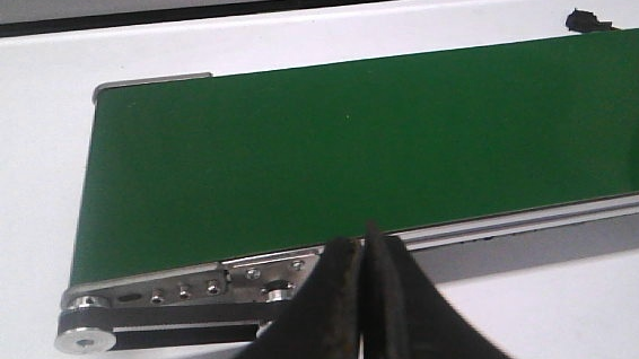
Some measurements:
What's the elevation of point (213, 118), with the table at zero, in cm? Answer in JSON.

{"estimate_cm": 6.7}

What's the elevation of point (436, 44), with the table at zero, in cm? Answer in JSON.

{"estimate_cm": 0.0}

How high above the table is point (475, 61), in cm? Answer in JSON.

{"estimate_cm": 6.8}

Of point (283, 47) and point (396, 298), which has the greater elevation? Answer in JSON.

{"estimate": "point (396, 298)"}

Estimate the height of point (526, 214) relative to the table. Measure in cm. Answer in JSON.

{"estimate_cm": 6.6}

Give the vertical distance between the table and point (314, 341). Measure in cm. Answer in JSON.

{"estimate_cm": 25.6}

